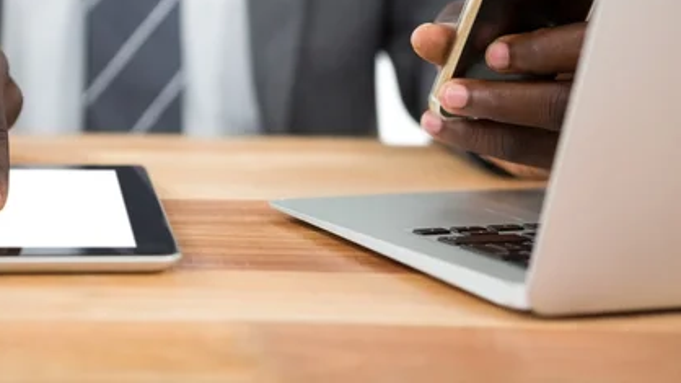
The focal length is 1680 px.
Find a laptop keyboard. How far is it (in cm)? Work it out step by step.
Location: (487, 240)
Opposite edges: (412, 232), (533, 245)
Size in pixels = sqrt((533 - 412)^2 + (245 - 232)^2) = 122 px
Actual size: about 6.1 cm
Distance from the camera = focal length * actual size / size in pixels = 1680 * 6.1 / 122 = 84.0 cm
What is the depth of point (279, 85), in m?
1.461
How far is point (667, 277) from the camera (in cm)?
75.9
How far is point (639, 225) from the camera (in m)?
0.730
